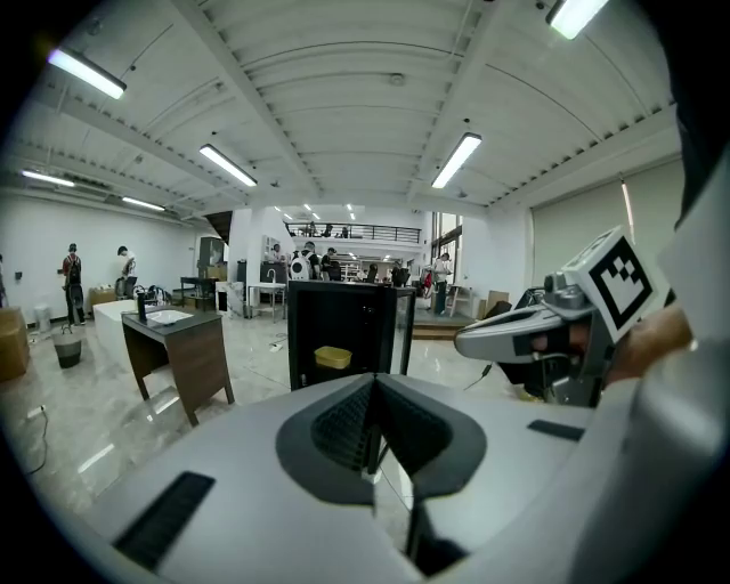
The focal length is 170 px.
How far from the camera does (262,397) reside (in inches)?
47.78

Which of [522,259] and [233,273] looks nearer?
[522,259]

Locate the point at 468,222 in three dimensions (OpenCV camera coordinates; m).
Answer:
(2.758, -1.864, 4.147)

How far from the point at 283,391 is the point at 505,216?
4.468 metres

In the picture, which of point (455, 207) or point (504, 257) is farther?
point (455, 207)

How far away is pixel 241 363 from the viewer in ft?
5.425

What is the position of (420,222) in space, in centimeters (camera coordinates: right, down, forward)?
(159.1, -204.9, 486.4)

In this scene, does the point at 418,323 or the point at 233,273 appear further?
the point at 233,273

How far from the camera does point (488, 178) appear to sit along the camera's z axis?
224.0 cm

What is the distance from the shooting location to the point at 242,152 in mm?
1851

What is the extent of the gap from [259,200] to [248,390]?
13.135ft

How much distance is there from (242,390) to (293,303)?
1.368 metres

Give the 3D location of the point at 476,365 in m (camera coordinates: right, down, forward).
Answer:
(1.459, 1.005, 1.983)

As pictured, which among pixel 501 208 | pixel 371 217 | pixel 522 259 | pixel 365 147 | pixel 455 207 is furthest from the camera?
pixel 371 217

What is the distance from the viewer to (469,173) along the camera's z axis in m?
2.275

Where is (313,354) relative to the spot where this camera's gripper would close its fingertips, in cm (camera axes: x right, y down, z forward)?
(-26.3, 24.4, 65.2)

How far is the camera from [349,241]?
15.742 feet

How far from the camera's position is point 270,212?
4206mm

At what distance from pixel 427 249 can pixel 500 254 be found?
2224 mm

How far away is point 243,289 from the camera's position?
11.006ft

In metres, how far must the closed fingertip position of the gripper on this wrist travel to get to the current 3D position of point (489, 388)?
2.105

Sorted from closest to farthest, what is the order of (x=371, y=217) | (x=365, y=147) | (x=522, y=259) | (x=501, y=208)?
(x=365, y=147)
(x=522, y=259)
(x=501, y=208)
(x=371, y=217)

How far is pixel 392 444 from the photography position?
78 mm

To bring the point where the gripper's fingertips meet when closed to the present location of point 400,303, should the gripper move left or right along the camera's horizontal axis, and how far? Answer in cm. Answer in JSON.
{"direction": "right", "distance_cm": 14.8}

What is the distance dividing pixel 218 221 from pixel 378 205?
15.097 ft

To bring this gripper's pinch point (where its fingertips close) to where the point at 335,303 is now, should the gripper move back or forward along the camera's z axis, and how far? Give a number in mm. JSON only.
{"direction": "forward", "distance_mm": 633}

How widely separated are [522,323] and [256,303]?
4196 millimetres
